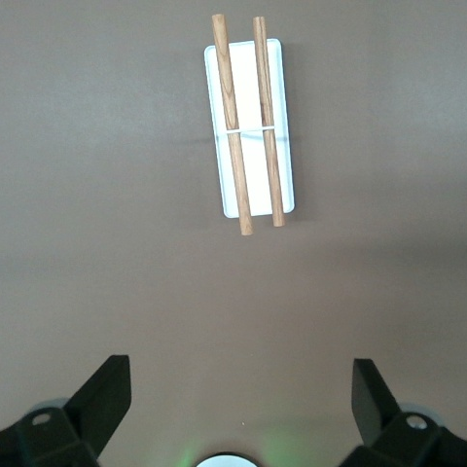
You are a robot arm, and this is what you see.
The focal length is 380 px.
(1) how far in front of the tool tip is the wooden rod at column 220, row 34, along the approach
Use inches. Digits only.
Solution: 10.1
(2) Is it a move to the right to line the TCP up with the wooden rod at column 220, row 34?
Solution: No
